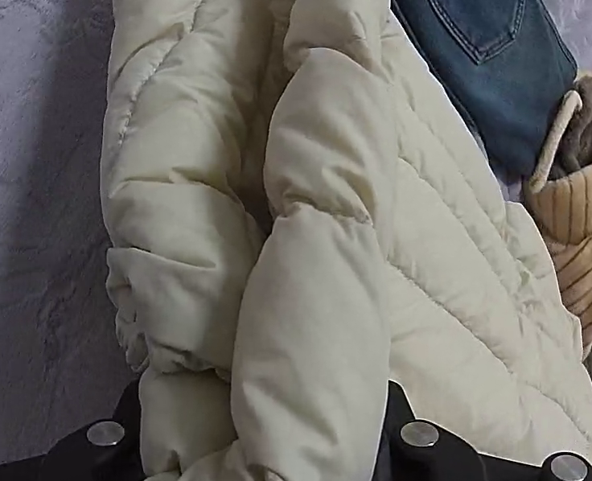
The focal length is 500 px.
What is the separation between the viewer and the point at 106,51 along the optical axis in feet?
0.59

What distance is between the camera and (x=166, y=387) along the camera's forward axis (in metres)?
0.08

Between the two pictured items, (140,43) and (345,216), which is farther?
(140,43)

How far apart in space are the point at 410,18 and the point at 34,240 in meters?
0.31

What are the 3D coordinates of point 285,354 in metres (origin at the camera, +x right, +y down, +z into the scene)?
(-0.001, 0.017, 0.075)

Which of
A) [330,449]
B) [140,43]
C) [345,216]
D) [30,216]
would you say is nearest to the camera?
[330,449]

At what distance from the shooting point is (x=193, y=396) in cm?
8.2

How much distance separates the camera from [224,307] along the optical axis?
0.284 feet

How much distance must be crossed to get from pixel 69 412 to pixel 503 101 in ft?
1.44

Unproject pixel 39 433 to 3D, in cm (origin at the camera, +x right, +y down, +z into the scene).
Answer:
(-8.8, 6.9, 14.7)

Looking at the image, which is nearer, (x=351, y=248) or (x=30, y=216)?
(x=351, y=248)

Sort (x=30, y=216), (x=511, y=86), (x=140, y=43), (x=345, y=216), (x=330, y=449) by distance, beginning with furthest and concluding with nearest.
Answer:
1. (x=511, y=86)
2. (x=30, y=216)
3. (x=140, y=43)
4. (x=345, y=216)
5. (x=330, y=449)

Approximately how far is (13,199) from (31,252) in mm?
20

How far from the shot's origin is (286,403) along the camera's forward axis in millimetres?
72

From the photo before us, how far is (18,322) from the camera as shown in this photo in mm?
148

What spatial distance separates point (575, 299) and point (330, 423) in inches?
20.05

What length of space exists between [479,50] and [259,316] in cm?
41.6

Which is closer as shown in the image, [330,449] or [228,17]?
[330,449]

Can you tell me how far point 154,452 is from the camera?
0.07 meters

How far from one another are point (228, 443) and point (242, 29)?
96 mm

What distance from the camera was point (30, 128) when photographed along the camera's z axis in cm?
15.5

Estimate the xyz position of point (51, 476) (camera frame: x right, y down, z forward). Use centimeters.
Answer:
(-3.8, 3.8, 6.5)

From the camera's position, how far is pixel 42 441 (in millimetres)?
147
